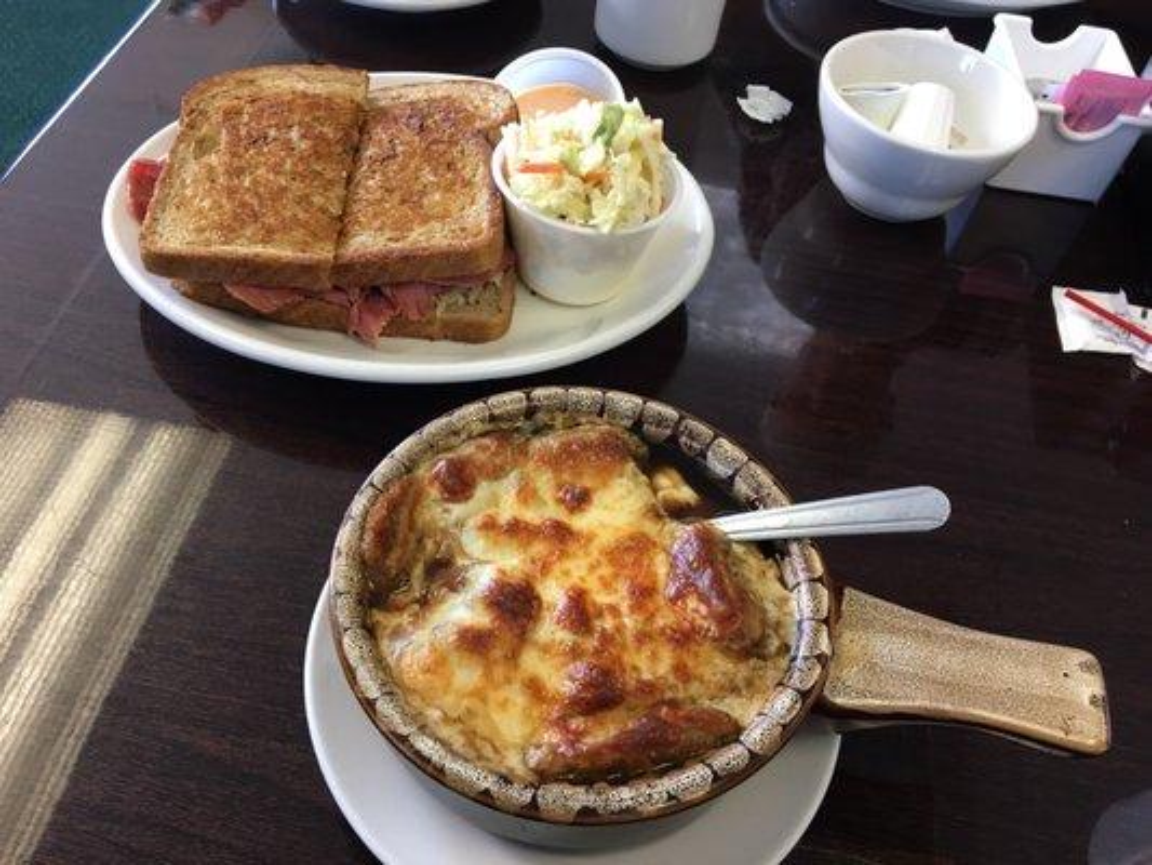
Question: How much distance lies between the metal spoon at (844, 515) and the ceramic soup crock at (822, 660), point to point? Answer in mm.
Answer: Roughly 45 millimeters.

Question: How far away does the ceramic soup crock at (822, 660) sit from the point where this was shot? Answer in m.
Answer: The depth is 0.380 meters.

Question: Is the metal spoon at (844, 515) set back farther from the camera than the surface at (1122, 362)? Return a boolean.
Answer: False

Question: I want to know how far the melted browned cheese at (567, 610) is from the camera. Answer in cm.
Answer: Roughly 38.7 centimeters.

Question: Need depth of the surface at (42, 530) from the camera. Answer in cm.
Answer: Close to 45.8 centimeters.

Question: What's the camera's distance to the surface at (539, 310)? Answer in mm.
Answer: Around 533 millimeters.

